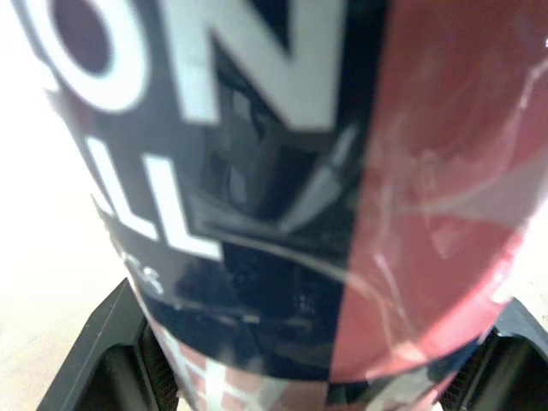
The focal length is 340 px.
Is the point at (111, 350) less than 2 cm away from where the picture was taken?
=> no
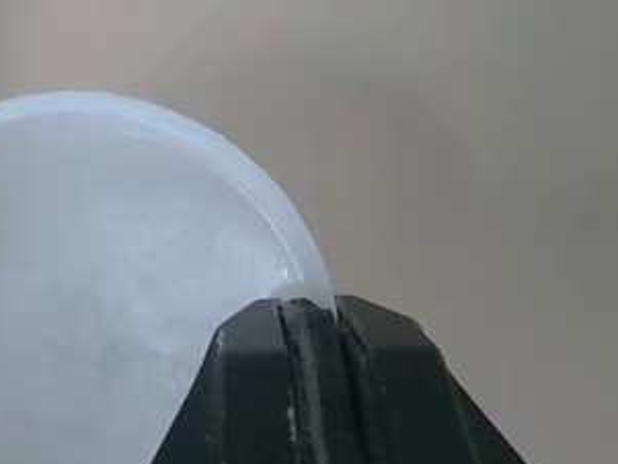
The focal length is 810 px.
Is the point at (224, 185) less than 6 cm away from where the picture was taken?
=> no
